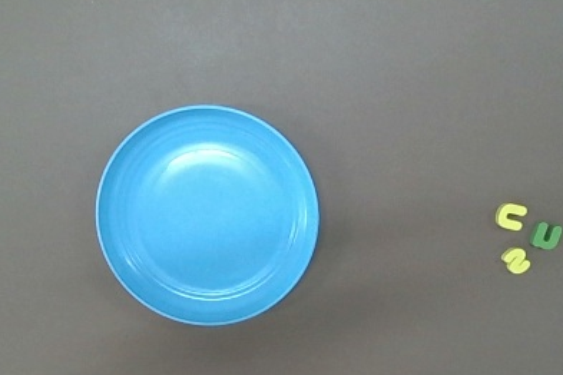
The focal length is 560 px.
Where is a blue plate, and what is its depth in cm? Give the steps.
Location: (209, 206)
Edge pixels: (96, 215), (317, 215)
Size in pixels = 317 - 96 = 221 px
Actual size ≈ 19.6 cm
Distance from the camera = focal length × actual size / size in pixels = 560 × 19.6 / 221 = 49.7 cm
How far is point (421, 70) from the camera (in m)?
0.488
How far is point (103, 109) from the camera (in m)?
0.496
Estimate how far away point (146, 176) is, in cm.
50.4
